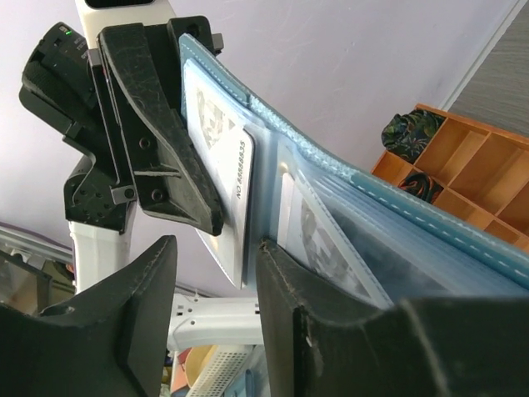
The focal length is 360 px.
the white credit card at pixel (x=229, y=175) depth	13.6cm
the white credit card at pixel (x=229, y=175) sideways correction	Right: 0.6cm
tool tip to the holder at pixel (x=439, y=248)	8.3cm
